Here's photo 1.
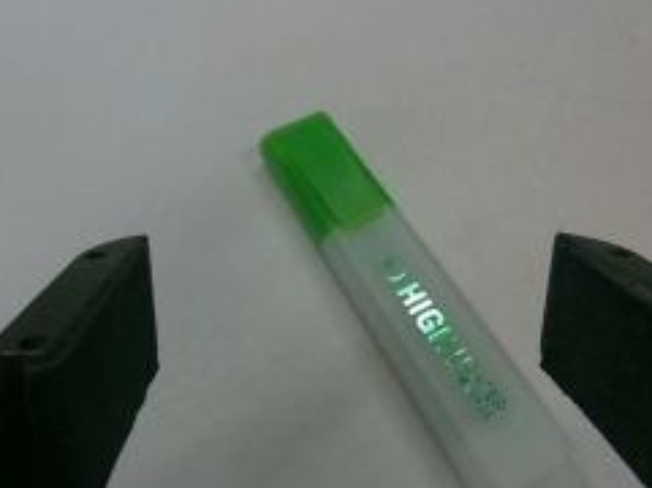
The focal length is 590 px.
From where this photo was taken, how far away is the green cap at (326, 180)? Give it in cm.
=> 17.5 centimeters
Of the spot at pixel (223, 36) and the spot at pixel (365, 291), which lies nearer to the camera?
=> The spot at pixel (365, 291)
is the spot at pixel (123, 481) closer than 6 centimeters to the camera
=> No
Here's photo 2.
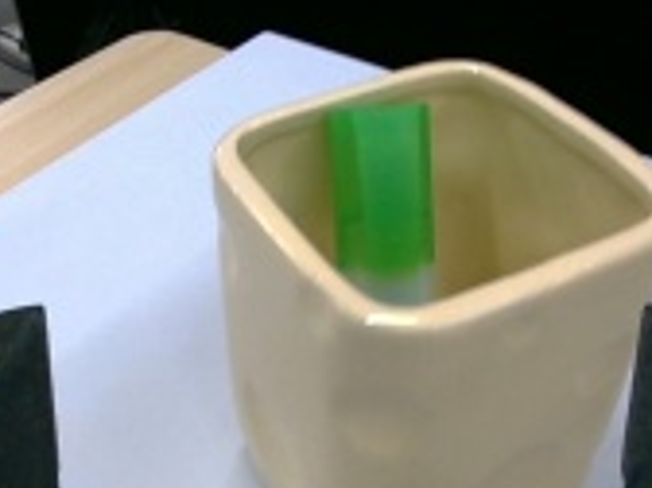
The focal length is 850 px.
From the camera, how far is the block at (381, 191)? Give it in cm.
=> 20.4 centimeters
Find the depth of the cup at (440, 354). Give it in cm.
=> 16.0 centimeters
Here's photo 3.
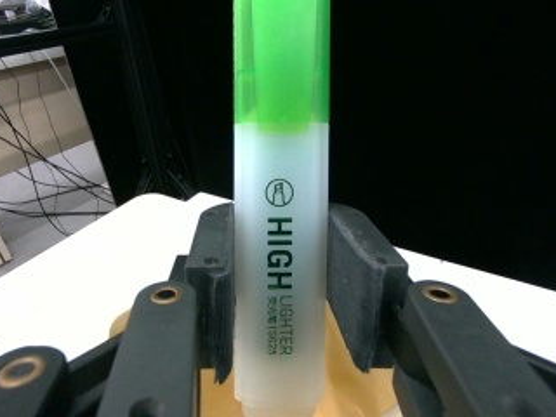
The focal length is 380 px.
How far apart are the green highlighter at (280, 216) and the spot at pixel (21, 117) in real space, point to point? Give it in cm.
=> 162.8 centimeters
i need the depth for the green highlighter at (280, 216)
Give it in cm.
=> 9.0 centimeters
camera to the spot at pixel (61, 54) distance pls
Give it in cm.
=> 138.9 centimeters
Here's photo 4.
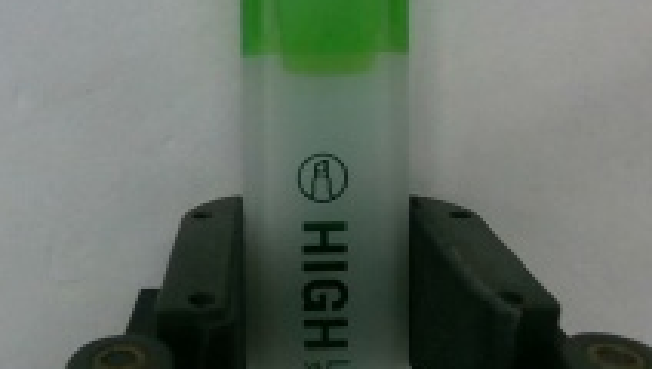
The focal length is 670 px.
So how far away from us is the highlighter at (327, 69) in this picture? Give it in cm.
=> 8.9 centimeters
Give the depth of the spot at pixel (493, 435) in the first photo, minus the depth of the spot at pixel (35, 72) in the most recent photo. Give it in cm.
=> 3.3 centimeters
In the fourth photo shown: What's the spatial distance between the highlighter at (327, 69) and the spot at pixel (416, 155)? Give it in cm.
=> 3.7 centimeters
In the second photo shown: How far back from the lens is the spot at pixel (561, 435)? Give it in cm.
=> 20.3 centimeters
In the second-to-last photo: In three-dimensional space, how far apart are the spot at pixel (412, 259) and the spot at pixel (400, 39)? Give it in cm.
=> 49.9 centimeters
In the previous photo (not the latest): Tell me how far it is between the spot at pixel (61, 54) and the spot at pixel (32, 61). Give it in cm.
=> 11.3 centimeters
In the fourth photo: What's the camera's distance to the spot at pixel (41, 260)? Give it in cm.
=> 11.9 centimeters
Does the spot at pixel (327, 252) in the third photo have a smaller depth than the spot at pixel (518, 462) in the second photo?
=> Yes
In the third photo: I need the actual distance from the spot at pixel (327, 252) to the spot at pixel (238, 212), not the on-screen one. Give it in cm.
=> 2.5 centimeters
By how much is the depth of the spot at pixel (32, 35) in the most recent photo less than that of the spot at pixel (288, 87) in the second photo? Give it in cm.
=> 34.1 centimeters
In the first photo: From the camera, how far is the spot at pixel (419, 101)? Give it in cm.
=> 20.9 centimeters
